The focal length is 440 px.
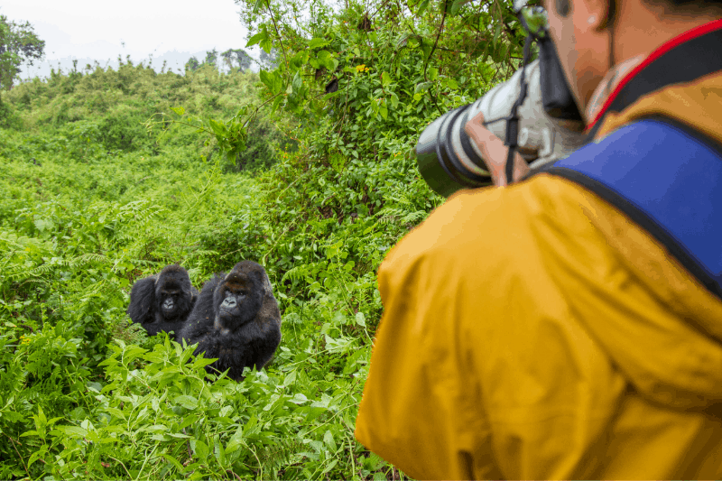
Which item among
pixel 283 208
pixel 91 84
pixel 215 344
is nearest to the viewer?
pixel 215 344

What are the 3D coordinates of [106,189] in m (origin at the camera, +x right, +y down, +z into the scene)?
(-4.44, -0.88, 7.65)

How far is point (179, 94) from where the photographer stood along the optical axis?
48.1 ft

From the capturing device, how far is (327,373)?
1992 mm

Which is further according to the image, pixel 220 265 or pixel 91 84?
pixel 91 84

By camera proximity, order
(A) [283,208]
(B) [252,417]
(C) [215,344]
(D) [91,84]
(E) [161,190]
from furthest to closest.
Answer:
1. (D) [91,84]
2. (E) [161,190]
3. (A) [283,208]
4. (C) [215,344]
5. (B) [252,417]

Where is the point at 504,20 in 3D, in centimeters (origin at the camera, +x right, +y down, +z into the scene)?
(53, -81, 160)

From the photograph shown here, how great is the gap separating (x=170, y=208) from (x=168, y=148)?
6351 mm

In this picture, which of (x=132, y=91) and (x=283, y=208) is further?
(x=132, y=91)

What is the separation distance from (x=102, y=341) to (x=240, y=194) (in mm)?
4092

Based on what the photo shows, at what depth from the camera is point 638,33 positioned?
1.52 ft

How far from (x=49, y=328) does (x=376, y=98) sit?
2317 mm

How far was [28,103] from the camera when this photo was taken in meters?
15.2

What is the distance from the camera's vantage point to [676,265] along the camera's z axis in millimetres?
374

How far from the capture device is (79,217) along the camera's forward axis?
4184 millimetres

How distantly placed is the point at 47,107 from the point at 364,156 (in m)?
14.7

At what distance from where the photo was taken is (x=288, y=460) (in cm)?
126

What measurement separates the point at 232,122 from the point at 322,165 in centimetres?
250

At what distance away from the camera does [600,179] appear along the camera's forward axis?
394 millimetres

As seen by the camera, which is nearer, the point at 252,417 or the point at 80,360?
the point at 252,417

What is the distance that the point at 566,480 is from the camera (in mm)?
414

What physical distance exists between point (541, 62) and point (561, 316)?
34cm

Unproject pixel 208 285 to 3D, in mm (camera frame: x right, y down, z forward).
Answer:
(-1196, 353, 3424)
